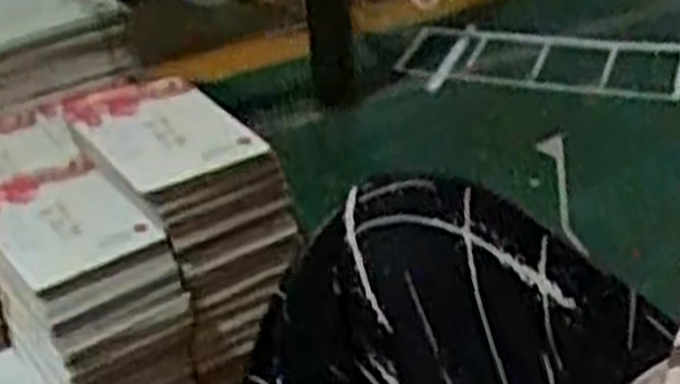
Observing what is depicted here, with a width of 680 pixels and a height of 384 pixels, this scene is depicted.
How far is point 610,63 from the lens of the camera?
4.967 feet

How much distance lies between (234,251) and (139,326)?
0.254 ft

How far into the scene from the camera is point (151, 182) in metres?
0.600

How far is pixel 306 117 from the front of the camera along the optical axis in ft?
4.723

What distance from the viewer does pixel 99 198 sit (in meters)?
0.631

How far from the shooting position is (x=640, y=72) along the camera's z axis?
1.499 meters

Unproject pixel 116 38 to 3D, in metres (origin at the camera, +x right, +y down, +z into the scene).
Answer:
(-0.182, -0.125, 0.820)

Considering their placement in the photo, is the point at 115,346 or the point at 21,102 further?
the point at 21,102

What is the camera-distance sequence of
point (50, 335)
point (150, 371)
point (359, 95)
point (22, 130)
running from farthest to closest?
point (359, 95)
point (22, 130)
point (150, 371)
point (50, 335)

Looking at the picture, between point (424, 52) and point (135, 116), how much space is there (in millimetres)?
939

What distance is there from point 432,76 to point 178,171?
89.1 centimetres

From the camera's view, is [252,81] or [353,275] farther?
[252,81]

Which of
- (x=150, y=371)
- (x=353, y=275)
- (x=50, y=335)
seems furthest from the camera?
(x=150, y=371)

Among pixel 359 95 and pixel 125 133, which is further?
pixel 359 95

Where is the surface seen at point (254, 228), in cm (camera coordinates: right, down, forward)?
(-5.5, 2.3, 64.8)

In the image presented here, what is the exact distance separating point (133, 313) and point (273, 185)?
0.121 m

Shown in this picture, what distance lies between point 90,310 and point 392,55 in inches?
39.31

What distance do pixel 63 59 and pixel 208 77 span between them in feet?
2.586

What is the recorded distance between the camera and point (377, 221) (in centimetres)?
43.7

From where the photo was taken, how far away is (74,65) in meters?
0.798

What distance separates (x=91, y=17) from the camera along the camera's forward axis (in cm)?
81.2

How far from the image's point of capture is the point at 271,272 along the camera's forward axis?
66.6cm

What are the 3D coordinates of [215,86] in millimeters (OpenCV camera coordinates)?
(-201, -169, 1623)
